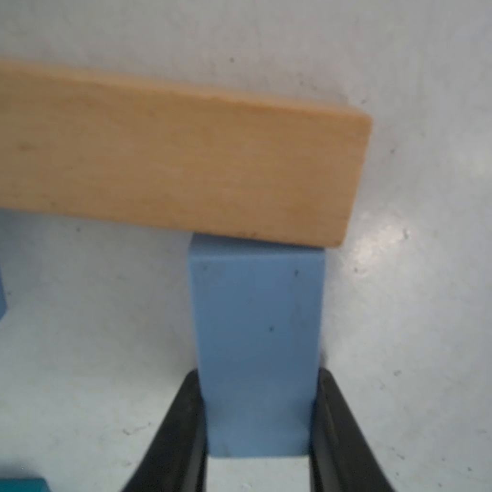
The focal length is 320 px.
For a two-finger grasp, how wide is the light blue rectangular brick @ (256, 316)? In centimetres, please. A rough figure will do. ~3 cm
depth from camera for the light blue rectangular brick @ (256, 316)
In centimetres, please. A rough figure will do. ~7 cm
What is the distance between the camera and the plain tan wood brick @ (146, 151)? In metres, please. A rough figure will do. ~0.06 m
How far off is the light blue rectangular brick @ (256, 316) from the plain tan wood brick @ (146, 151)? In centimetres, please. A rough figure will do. ~4 cm
